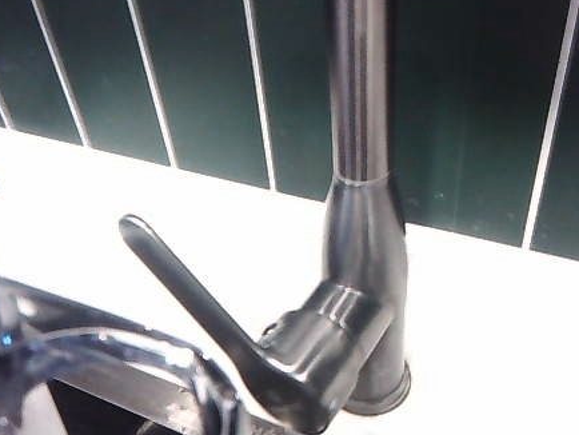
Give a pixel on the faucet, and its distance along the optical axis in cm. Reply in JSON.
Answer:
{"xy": [359, 190], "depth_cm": 23.9}

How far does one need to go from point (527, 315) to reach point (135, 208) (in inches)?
10.96

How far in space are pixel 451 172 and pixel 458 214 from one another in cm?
2.7

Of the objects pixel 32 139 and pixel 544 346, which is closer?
pixel 544 346

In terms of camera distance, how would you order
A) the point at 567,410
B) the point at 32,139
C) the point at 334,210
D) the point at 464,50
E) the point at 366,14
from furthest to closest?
the point at 32,139, the point at 567,410, the point at 464,50, the point at 334,210, the point at 366,14

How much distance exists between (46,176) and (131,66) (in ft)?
0.482

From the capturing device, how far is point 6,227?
0.482m

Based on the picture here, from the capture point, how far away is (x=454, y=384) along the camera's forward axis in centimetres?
32.5

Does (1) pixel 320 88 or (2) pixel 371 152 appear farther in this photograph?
(1) pixel 320 88

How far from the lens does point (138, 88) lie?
1.278ft

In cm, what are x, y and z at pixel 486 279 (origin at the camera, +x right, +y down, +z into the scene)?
(10.8, 3.4, 33.0)

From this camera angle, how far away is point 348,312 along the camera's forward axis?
25.6cm

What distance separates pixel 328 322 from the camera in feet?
0.818

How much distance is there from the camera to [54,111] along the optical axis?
44.4 cm

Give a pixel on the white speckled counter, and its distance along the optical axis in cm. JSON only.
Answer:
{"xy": [571, 390], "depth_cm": 31.5}

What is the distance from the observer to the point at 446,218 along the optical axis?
0.335 m

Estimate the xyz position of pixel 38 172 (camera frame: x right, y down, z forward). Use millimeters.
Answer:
(-194, -34, 481)

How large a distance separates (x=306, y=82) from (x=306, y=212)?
0.280ft

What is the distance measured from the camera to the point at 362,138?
0.225 meters
